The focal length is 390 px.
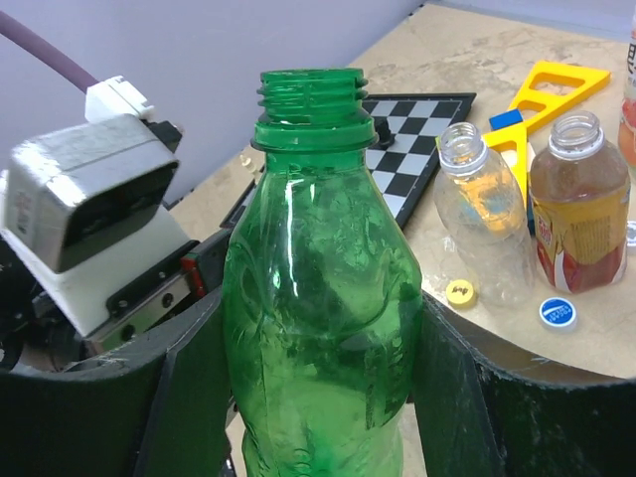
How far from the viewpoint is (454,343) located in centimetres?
8.7

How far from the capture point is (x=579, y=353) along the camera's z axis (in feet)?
1.103

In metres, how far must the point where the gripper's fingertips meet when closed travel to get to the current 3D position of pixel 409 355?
0.048

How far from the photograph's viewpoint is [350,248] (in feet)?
0.306

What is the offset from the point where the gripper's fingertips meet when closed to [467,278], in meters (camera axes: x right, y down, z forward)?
(0.154, 0.019, 0.272)

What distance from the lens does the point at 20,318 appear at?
0.166 meters

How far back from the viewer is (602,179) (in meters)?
0.258

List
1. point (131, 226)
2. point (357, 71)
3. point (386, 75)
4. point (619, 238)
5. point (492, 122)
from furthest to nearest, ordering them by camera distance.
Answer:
point (386, 75) > point (492, 122) > point (619, 238) > point (131, 226) > point (357, 71)

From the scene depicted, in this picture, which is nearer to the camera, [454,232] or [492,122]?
[454,232]

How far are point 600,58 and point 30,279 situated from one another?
650 millimetres

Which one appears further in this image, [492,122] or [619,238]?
[492,122]

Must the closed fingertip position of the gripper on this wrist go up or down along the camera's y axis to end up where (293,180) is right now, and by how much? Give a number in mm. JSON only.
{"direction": "up", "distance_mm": 33}

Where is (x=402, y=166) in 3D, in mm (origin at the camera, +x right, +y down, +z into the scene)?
(105, -106, 533)

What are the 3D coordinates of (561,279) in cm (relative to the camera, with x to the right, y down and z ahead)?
(21.3, 3.2, 34.9)

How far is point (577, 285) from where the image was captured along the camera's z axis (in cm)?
34.7

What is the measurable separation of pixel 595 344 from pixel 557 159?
0.580 ft

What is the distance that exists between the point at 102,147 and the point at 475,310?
37.2 cm

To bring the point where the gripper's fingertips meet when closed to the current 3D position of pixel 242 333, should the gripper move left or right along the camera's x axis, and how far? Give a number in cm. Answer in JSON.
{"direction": "left", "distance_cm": 2.0}

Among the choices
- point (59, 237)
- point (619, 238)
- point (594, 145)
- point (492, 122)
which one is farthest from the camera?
point (492, 122)

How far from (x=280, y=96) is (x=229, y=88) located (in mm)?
769

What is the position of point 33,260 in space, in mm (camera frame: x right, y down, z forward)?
(-101, 6, 133)

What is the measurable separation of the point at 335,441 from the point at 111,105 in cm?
12.5

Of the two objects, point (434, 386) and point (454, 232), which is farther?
point (454, 232)

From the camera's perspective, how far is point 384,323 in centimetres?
9.8

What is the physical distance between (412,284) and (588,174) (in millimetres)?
223

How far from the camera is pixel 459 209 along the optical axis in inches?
11.22

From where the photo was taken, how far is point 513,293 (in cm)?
36.2
